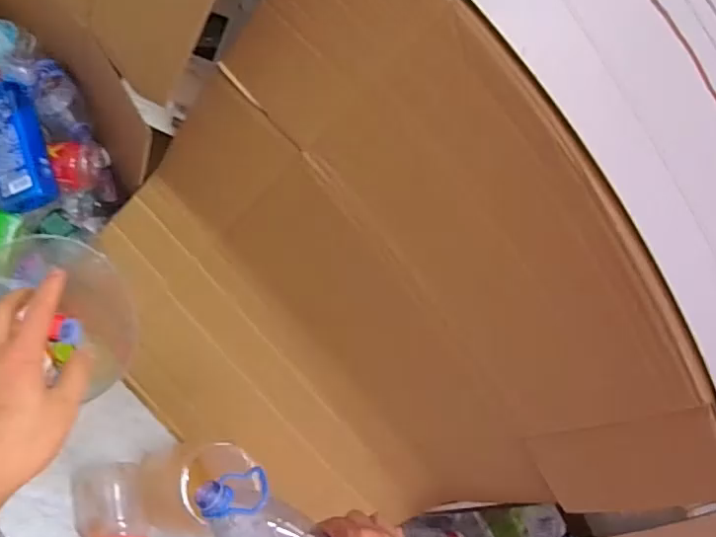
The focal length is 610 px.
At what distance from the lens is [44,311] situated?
0.370 m

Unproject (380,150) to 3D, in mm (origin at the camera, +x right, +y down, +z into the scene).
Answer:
(24, -113, 584)

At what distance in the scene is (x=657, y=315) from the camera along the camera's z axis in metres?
0.493

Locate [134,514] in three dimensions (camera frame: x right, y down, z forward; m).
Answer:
(-0.308, 0.364, 0.787)

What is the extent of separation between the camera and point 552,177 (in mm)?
494

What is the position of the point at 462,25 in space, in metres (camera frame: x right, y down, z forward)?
(0.093, -0.190, 0.458)

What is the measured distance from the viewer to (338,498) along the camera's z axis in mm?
984

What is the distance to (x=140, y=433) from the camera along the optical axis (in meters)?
0.861

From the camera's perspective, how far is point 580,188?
483 mm

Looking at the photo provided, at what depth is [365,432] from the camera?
85.6 centimetres

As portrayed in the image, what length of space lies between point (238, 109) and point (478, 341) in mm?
359

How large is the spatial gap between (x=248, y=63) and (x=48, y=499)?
65.6 cm

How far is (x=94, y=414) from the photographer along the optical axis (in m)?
0.839

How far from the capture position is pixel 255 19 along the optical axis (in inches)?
21.85
